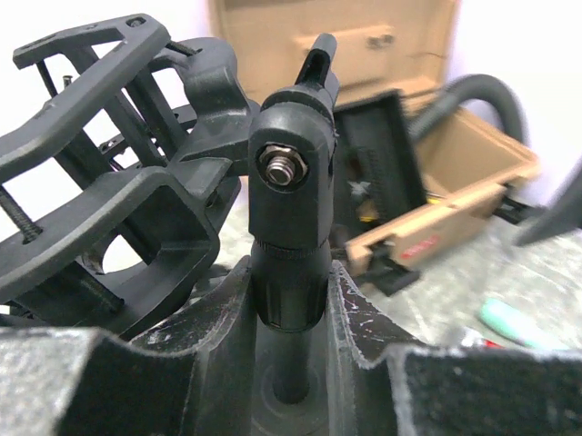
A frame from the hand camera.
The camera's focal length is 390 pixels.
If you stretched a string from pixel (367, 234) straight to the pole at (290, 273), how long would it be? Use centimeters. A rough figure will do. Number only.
38
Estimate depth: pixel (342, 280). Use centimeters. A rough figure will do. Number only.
12
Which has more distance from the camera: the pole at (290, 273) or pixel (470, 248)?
pixel (470, 248)
